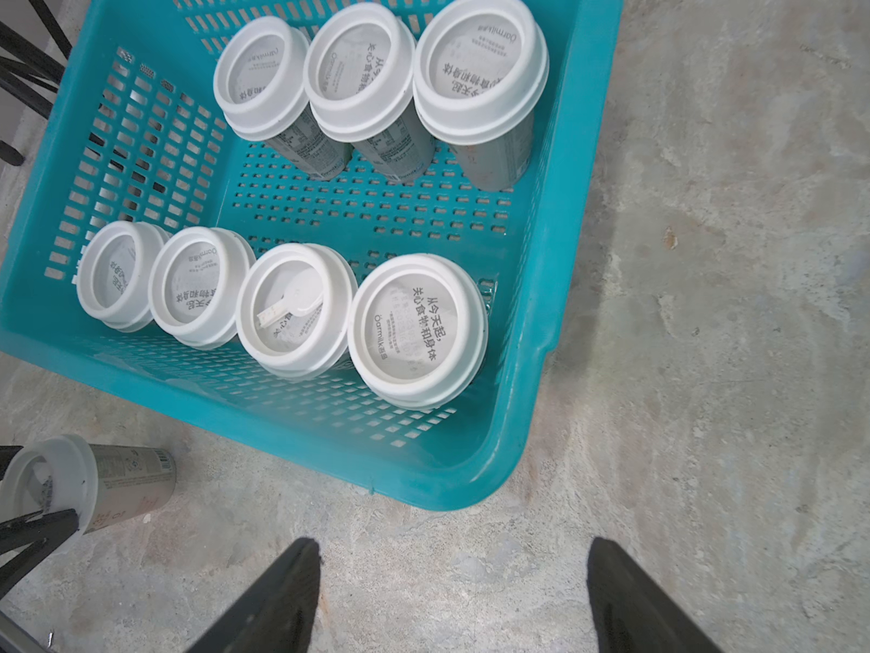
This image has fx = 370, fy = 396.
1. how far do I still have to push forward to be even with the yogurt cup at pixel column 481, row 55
Something like 18.3 cm.
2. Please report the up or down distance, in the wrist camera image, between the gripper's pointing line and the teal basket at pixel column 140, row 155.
You need 8.3 cm up.
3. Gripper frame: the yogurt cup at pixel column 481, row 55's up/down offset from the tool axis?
Shift 13.0 cm up to line up.
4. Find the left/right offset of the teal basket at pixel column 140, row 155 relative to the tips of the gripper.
25.1 cm to the left, roughly.
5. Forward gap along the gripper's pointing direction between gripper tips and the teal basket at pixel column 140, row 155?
It's 25.6 cm.
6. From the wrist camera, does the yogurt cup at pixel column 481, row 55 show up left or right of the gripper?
The yogurt cup at pixel column 481, row 55? right.
